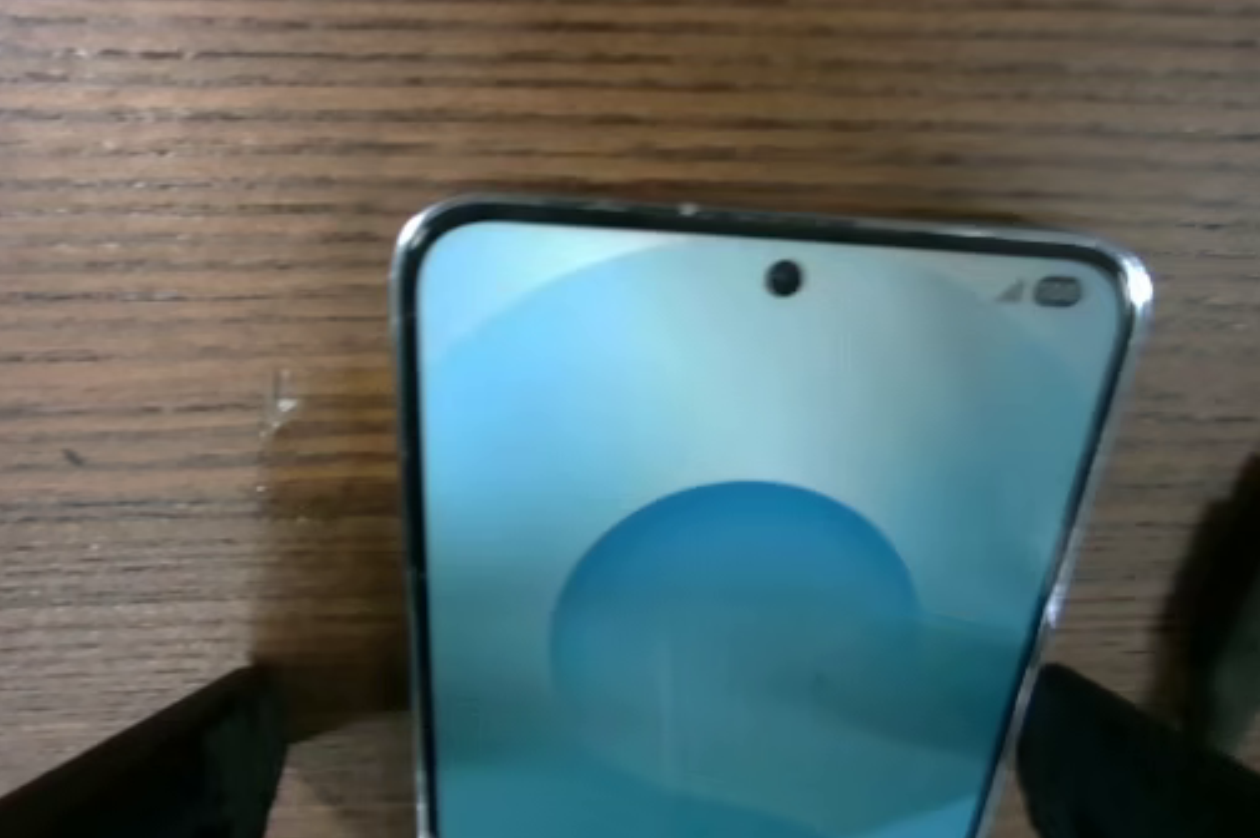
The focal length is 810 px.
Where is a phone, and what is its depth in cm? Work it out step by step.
Position in the image: (759, 410)
Endpoints: (407, 533), (1074, 533)
Size in pixels = 1074 - 407 = 667 px
Actual size ≈ 7.3 cm
Depth = focal length · actual size / size in pixels = 810 · 7.3 / 667 = 8.9 cm
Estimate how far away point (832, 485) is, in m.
0.085
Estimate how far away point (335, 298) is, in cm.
8.1
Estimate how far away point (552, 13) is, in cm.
7.3
